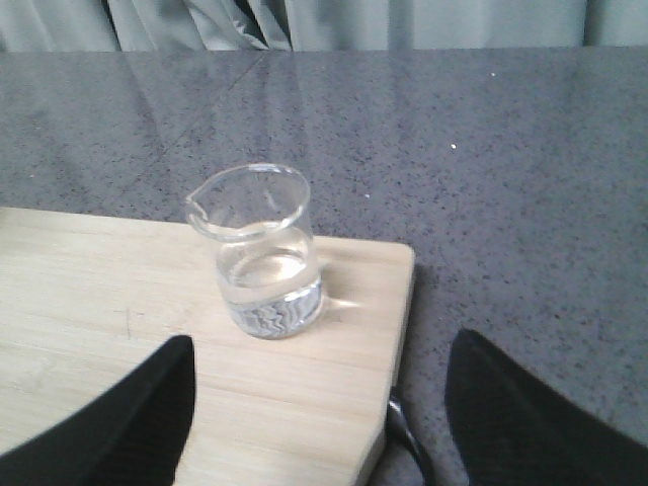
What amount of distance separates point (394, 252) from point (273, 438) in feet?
0.35

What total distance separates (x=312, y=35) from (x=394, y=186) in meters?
0.28

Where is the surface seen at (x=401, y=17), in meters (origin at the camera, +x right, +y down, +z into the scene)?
(0.077, -0.224, 0.522)

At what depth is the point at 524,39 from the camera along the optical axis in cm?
48.0

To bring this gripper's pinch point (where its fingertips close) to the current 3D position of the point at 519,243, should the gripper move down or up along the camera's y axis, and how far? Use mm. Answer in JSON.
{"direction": "up", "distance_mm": 26}

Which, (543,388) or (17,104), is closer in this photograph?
(543,388)

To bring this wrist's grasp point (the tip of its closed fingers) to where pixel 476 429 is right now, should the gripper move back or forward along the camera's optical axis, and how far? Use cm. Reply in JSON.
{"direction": "back", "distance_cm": 1.8}

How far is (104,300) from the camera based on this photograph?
244mm

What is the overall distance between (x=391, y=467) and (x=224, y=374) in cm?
7.4

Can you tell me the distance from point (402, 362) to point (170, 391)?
0.14m

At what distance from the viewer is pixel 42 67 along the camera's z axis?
1.979 feet

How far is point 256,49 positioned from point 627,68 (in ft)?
1.21

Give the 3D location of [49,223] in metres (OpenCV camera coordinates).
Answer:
(-0.168, -0.005, 0.302)

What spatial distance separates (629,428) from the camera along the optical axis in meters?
0.18

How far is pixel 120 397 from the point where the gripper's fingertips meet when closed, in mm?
48

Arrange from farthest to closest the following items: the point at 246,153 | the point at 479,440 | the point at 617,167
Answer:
the point at 246,153 > the point at 617,167 > the point at 479,440

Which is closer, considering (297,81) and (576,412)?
(576,412)

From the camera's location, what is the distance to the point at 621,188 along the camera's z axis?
0.30m

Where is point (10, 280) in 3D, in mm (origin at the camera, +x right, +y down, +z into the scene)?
(-167, 26, 263)

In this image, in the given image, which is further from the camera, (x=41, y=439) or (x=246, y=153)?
(x=246, y=153)

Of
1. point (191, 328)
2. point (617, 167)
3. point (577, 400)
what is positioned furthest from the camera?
point (617, 167)

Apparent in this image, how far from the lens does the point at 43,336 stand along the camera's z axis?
0.23 meters

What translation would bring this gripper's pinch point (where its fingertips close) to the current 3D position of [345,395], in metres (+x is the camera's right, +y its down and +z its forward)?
(0.006, 0.030, 0.070)

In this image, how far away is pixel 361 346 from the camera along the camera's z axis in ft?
0.67

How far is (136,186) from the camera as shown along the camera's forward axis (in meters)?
0.36

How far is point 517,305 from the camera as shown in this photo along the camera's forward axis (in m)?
0.24

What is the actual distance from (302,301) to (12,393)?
4.94 inches
